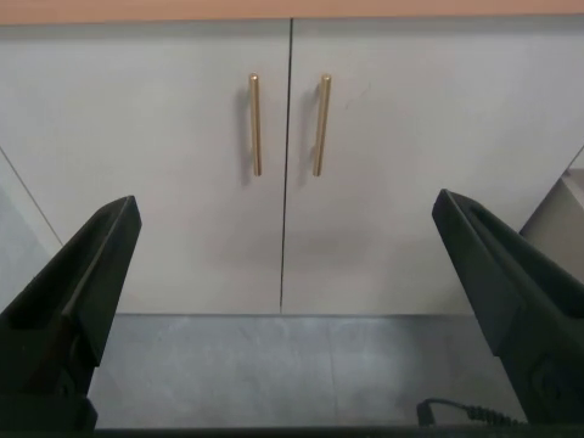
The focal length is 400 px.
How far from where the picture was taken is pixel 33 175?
0.519 m

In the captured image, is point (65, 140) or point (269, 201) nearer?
point (65, 140)

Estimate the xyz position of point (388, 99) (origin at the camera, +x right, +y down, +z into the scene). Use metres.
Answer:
(0.113, -0.142, 0.481)

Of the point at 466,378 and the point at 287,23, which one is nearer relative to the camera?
the point at 287,23

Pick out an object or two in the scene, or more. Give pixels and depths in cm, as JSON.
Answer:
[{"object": "cabinet doors", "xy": [175, 158], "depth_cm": 52.1}]

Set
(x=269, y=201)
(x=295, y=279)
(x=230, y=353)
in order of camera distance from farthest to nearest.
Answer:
(x=230, y=353)
(x=295, y=279)
(x=269, y=201)

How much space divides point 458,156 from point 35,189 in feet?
1.953

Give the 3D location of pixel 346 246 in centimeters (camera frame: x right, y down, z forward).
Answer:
(9.2, 4.8, 70.2)

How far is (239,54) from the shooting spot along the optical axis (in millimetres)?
420

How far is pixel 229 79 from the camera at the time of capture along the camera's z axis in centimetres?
44.1

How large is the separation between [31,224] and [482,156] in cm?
67.9

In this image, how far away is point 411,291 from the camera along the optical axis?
83.8 centimetres

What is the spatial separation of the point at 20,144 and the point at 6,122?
0.034 metres

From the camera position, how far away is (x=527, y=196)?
0.640 metres

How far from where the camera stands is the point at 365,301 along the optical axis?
85.8cm

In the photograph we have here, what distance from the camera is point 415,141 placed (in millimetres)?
537

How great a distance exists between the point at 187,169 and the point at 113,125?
4.36 inches

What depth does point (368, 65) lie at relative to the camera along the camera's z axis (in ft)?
1.461
